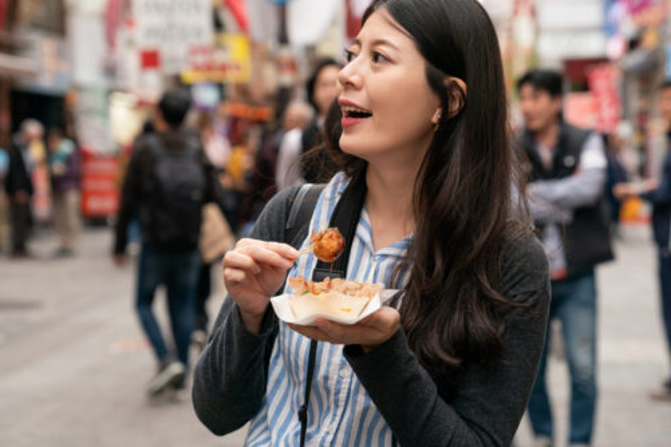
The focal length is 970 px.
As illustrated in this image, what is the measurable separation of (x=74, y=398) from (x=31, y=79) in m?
14.7

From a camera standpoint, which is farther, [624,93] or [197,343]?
[624,93]

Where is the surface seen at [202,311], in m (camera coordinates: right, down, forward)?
(-1.20, 0.79, 8.75)

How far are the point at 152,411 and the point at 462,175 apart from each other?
5.18 meters

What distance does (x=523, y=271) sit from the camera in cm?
199

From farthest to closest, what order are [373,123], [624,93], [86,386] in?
[624,93] → [86,386] → [373,123]

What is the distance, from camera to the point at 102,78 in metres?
26.5

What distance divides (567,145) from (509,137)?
11.4 feet

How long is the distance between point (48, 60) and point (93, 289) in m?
11.9

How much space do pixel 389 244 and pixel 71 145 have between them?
15.8 metres

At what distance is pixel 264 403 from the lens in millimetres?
2112

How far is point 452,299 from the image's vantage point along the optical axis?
77.5 inches

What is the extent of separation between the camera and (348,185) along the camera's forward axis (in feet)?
7.11

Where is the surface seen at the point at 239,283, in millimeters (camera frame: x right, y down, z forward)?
(-187, 115, 1880)

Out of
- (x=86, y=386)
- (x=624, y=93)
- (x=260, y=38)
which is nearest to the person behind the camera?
(x=86, y=386)

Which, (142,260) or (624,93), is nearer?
(142,260)

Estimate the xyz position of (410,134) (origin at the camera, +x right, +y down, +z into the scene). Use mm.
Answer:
(155, -184, 2005)

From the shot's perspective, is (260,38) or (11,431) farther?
(260,38)

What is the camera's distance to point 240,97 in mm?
40141

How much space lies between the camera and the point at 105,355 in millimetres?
8569

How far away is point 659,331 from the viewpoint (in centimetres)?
960

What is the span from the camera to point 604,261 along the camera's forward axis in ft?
17.8

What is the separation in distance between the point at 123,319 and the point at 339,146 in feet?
27.8
